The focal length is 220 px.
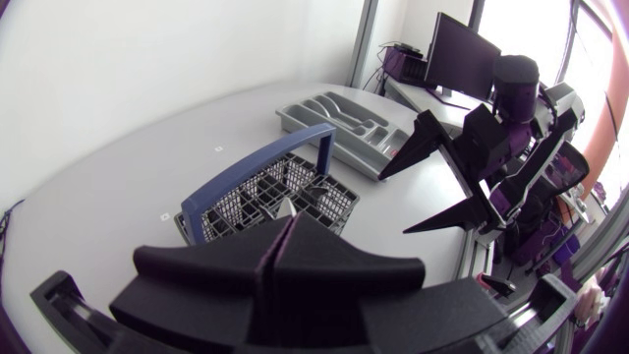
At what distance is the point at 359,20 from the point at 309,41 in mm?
504

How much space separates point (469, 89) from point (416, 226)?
4.965ft

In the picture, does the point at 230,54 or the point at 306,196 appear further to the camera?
the point at 230,54

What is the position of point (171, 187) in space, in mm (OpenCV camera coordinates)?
(-291, 59, 420)

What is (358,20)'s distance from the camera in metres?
1.20

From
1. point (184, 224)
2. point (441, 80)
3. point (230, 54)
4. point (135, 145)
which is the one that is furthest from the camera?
point (441, 80)

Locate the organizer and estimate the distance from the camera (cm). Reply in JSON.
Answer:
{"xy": [334, 110], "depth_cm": 74.2}

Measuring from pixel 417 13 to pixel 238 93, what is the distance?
199.7cm

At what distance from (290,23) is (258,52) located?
204 mm

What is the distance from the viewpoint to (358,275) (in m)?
0.04

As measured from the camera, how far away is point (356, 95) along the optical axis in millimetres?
968

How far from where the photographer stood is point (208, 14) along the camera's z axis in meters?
0.55

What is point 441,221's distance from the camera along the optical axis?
0.620 feet

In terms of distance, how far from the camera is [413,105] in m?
1.08

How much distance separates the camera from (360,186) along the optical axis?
508 millimetres

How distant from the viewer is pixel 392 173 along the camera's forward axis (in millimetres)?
251

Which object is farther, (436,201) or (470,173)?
(436,201)

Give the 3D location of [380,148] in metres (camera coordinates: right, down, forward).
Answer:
(0.213, -0.032, 0.603)
